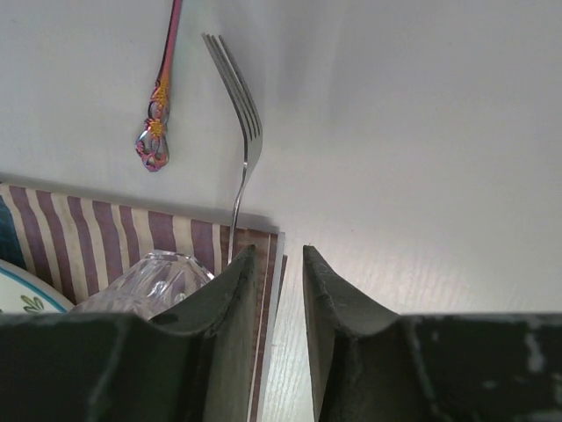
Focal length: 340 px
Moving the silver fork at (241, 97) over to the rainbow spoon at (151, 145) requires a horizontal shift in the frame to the left.
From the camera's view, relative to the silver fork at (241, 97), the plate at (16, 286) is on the left.
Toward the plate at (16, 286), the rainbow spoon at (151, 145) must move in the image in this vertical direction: down.
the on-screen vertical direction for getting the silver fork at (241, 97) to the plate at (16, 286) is down
